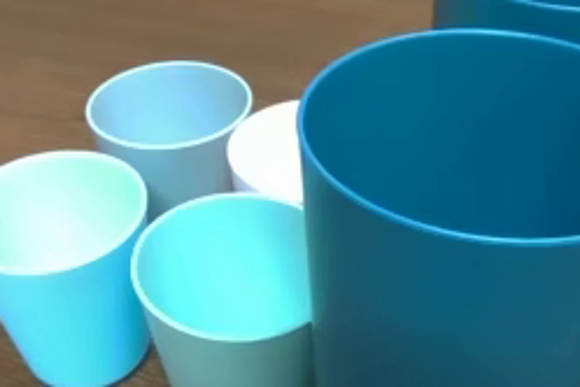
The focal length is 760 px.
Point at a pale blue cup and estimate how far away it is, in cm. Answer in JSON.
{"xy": [166, 110], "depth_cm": 38.5}
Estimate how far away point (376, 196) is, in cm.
23.0
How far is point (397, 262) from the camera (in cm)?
16.1
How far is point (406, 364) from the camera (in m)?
0.183
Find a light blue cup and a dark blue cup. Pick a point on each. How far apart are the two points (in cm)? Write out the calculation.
Light blue cup: pixel (52, 213), depth ~ 33.1 cm
Dark blue cup: pixel (501, 152), depth ~ 22.3 cm
Offset in the image plane ~ 16.2 cm
Depth offset = 33.1 - 22.3 = 10.8 cm
Distance = sqrt(offset in the image plane**2 + depth offset**2) = sqrt(16.2**2 + 10.8**2) = 19.5 cm
